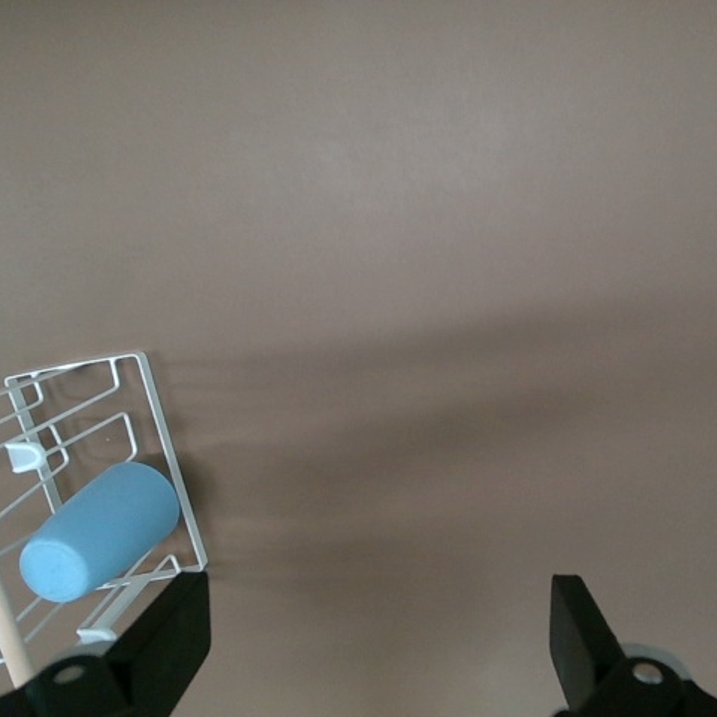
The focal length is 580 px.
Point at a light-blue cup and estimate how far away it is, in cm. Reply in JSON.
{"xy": [124, 511], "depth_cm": 46.2}
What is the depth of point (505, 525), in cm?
57.1
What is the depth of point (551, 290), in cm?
51.8
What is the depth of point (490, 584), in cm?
58.7
